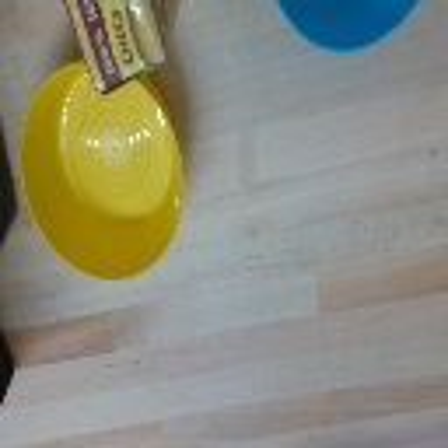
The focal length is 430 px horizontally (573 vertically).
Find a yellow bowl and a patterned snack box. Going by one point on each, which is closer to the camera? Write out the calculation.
Yellow bowl: at (103, 166), depth ~ 36.2 cm
Patterned snack box: at (120, 36), depth ~ 21.8 cm
Comparison: 21.8 < 36.2
Answer: patterned snack box
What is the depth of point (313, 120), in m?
0.344
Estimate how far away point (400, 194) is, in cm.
36.7
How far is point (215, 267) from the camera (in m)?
0.392
